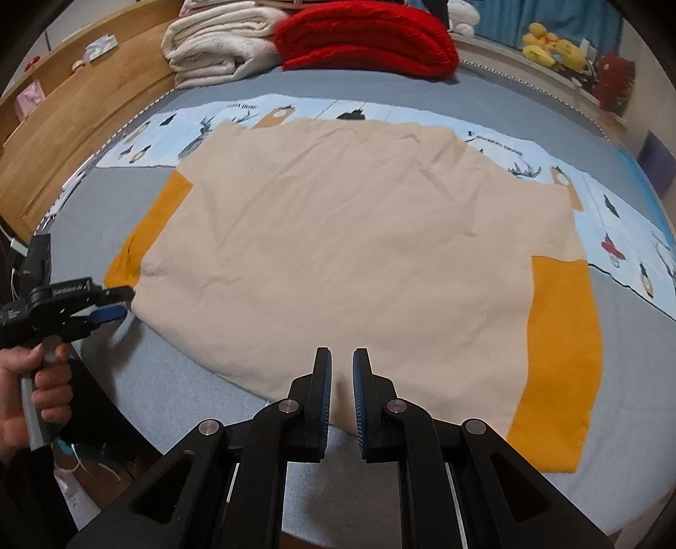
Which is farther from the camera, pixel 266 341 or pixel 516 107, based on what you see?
pixel 516 107

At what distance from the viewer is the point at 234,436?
71 millimetres

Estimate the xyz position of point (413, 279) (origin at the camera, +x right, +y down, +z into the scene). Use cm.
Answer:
(5.6, -0.5, 19.0)

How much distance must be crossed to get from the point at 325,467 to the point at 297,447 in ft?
0.450

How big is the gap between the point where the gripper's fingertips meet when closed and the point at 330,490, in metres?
0.130

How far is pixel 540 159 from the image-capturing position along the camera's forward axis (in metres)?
0.372

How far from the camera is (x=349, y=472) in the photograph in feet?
0.550

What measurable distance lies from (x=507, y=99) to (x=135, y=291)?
1026mm

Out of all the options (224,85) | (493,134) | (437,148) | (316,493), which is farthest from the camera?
(224,85)

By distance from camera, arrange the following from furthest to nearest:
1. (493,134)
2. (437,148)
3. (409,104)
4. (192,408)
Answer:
(409,104) > (493,134) > (437,148) > (192,408)

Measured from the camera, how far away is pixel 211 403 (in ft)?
0.642

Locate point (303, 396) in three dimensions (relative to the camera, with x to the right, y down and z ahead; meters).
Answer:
(-0.013, 0.043, 0.094)

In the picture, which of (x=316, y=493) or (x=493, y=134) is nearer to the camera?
(x=316, y=493)

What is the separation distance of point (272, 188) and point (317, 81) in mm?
582

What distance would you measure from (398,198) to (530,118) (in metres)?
0.682

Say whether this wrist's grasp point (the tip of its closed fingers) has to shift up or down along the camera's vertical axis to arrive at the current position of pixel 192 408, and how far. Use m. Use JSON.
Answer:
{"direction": "down", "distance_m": 0.075}

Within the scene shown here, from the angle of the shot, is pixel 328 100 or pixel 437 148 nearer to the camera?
pixel 437 148

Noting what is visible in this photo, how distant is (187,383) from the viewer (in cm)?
20.5

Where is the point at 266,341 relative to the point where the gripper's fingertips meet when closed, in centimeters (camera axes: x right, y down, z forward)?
(-5.3, 0.3, 5.3)

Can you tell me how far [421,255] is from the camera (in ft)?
0.651

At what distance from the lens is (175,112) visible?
60.6 cm

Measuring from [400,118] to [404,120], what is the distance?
1.3 centimetres

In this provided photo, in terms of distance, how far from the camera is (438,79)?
57.5 centimetres

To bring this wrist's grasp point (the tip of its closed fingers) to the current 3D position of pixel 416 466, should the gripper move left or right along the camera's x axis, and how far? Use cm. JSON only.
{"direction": "right", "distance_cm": 2.0}

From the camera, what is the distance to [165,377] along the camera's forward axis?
0.208 m

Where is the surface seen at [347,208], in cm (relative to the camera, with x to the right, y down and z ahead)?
(0.8, -6.8, 22.1)

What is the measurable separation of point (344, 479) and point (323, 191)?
25.2 centimetres
